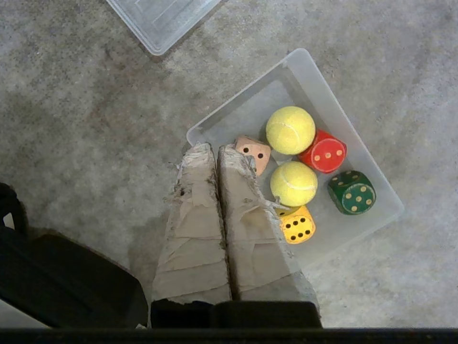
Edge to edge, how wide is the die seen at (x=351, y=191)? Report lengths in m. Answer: Around 0.055 m.
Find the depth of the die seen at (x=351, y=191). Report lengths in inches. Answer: Around 16.8 in.
